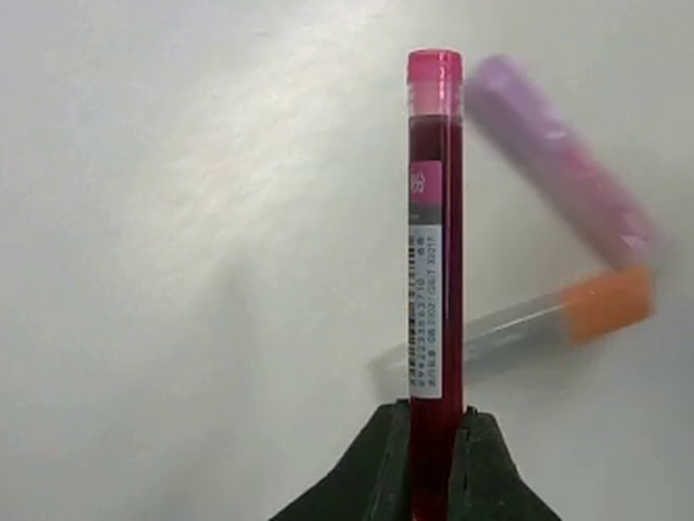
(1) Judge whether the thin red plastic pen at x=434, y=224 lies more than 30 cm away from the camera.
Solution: no
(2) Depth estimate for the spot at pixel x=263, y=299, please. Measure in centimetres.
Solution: ~30.4 cm
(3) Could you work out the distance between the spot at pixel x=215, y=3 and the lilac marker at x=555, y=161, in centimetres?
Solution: ~14.0 cm
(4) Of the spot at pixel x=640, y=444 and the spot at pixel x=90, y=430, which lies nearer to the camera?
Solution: the spot at pixel x=90, y=430
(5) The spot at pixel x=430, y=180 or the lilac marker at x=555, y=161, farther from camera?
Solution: the lilac marker at x=555, y=161
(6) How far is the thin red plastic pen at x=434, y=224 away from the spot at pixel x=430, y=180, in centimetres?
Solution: ~0.8 cm
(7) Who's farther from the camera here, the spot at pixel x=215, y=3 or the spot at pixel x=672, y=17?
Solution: the spot at pixel x=672, y=17
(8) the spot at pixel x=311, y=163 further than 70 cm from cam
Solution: no
